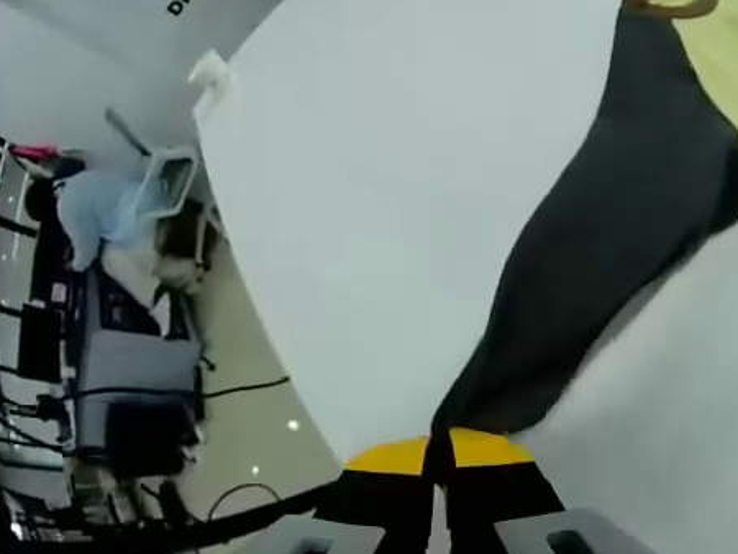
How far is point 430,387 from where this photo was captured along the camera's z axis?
0.217m

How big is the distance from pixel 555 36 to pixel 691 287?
0.751 ft

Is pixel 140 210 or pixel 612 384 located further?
pixel 140 210

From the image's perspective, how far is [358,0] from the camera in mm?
397

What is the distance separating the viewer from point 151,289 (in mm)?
1610

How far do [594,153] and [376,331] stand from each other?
19.4 centimetres

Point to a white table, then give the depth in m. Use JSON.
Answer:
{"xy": [399, 176], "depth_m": 0.268}

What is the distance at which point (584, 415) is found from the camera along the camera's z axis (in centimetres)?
15.7

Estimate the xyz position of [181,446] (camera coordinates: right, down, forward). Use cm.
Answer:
(-125.8, 105.8, 180.9)

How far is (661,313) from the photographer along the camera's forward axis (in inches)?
5.56

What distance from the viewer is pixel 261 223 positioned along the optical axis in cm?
36.6

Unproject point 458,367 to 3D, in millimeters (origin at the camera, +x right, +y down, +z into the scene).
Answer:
(55, 58, 209)

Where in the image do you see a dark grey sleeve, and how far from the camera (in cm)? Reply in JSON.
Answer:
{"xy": [627, 210], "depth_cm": 15.3}

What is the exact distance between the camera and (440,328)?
221mm

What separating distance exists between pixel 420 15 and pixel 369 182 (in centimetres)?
22.0

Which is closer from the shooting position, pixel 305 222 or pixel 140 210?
pixel 305 222

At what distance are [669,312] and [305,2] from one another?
0.725 metres

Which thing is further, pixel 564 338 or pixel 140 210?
pixel 140 210

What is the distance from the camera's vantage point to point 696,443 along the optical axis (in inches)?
4.36
